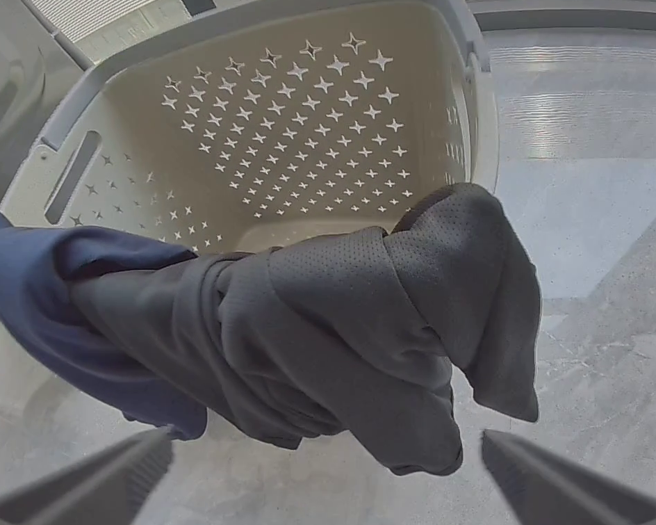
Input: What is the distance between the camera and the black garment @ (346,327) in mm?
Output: 129 millimeters.
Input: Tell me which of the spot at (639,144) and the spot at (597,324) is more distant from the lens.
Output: The spot at (639,144).
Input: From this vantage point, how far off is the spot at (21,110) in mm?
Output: 379 millimeters.
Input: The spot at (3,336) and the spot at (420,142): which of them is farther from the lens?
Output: The spot at (3,336).
